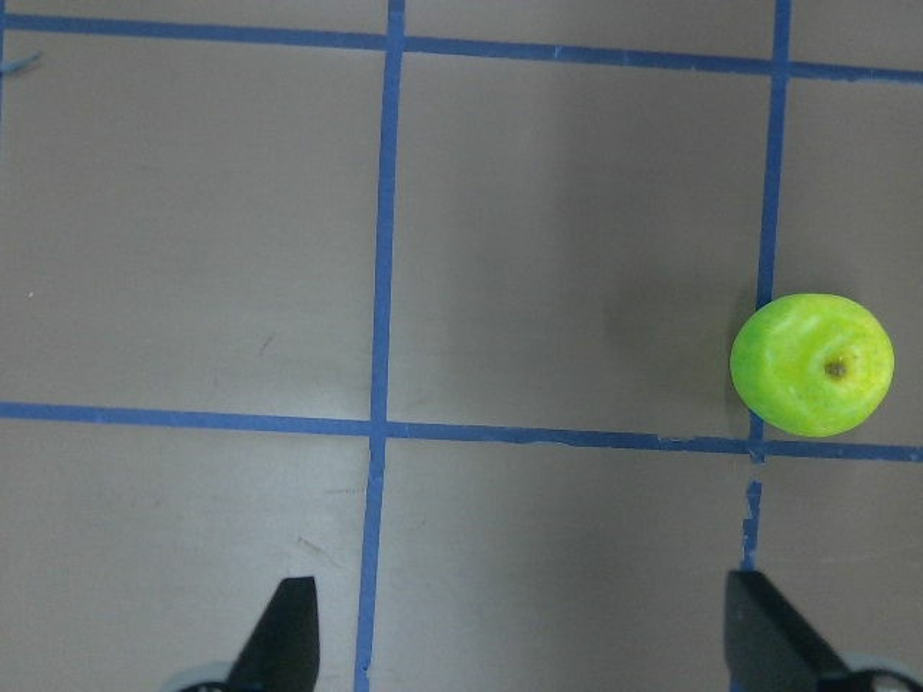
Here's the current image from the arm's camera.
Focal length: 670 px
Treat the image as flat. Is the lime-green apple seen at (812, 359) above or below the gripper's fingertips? above
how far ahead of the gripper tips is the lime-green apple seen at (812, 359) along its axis 20.5 cm
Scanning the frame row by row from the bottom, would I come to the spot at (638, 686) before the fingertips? yes
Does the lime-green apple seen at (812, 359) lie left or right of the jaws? right
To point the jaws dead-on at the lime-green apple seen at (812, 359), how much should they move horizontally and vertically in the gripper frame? right: 17.2 cm, up: 2.9 cm
